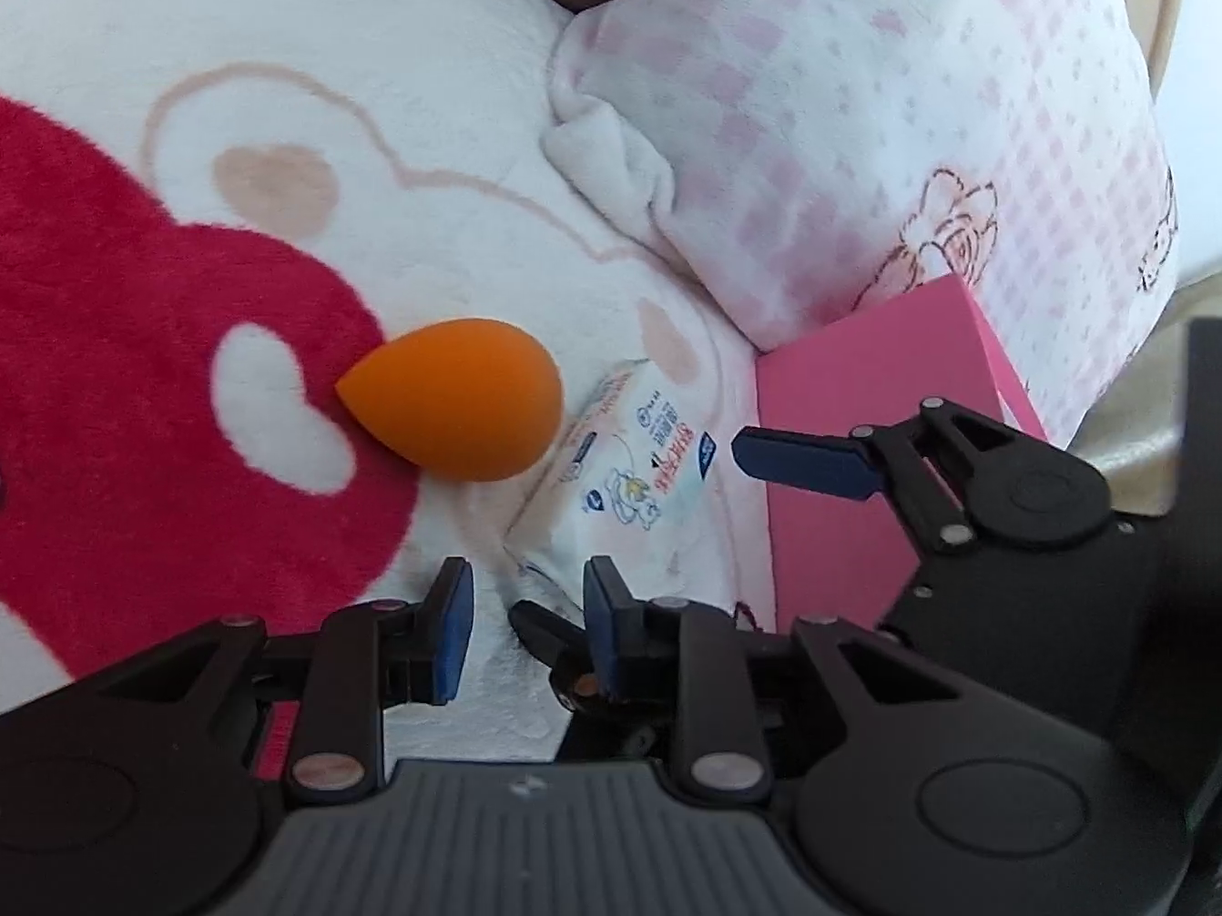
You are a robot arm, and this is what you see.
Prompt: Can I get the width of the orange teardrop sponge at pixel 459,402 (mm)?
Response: Best guess: 44 millimetres.

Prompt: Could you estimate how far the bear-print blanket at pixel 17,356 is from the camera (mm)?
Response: Looks like 105 millimetres.

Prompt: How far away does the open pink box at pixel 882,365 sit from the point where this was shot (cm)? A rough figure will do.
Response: About 26 centimetres from the camera.

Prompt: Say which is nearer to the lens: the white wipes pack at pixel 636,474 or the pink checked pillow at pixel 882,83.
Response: Going with the white wipes pack.

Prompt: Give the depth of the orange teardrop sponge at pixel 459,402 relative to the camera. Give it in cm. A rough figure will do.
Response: Looks like 15 centimetres.

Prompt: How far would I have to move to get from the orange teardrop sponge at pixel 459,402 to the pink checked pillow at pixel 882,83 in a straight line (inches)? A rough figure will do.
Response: approx 9 inches

